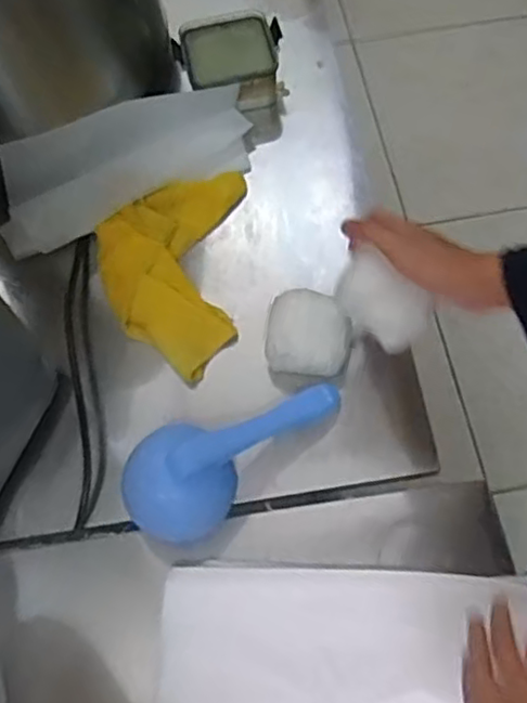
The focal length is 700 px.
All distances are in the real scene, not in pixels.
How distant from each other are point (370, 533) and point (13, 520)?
32.4cm

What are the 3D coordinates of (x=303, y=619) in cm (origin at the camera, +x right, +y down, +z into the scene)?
(3.3, 21.3, 62.2)

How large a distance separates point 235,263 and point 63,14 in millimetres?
323

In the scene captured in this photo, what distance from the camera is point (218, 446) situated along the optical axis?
0.64 metres

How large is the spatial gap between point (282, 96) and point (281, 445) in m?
0.43

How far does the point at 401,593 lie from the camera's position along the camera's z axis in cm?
62.1

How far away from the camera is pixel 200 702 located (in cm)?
61.2

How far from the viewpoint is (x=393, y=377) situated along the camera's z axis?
71.2 centimetres

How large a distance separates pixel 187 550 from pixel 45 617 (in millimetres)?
138

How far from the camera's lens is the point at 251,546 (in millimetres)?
656

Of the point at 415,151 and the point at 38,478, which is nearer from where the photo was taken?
the point at 38,478

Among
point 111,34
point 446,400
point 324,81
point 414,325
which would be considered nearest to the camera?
point 414,325

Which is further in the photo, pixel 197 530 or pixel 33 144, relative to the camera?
pixel 33 144

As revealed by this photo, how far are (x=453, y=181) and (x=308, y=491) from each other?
4.233 ft

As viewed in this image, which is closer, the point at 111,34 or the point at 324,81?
the point at 111,34

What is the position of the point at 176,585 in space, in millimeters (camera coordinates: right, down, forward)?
(-72, 189, 631)

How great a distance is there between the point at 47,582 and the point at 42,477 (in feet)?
0.30

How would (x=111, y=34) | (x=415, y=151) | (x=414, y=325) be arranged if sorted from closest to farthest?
(x=414, y=325) < (x=111, y=34) < (x=415, y=151)

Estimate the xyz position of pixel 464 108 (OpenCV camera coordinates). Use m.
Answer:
(0.546, -0.655, 1.801)

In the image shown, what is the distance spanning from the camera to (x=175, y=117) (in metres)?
0.78

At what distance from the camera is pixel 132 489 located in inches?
25.45

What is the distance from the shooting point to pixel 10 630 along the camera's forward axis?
654mm

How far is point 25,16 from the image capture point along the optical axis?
26.31 inches
